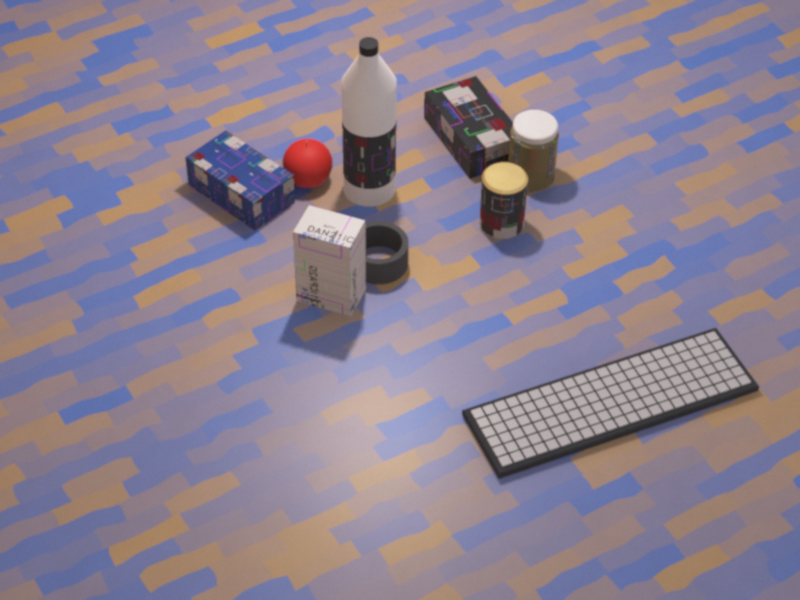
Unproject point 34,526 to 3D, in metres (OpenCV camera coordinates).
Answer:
(-0.515, 0.319, 2.411)

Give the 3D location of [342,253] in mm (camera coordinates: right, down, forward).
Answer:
(-87, -70, 2588)

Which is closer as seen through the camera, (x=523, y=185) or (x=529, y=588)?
(x=529, y=588)

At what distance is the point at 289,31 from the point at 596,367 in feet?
3.180

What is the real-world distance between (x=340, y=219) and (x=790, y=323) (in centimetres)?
72.6

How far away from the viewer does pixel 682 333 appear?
2.670m

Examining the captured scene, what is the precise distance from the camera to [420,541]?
2.399 meters

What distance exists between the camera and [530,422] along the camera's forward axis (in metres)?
2.525

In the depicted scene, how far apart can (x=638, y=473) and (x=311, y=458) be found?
0.476 m

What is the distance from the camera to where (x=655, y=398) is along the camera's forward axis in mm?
2559

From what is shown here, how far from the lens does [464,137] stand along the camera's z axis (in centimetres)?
288.5

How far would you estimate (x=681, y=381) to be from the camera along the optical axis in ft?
8.468

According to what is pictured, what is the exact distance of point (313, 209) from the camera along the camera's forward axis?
8.624 feet

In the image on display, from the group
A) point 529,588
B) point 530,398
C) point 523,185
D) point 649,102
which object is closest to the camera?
point 529,588

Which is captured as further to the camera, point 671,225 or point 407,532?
point 671,225

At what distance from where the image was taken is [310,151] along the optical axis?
9.304 feet

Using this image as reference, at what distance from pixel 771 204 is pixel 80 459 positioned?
3.996 ft
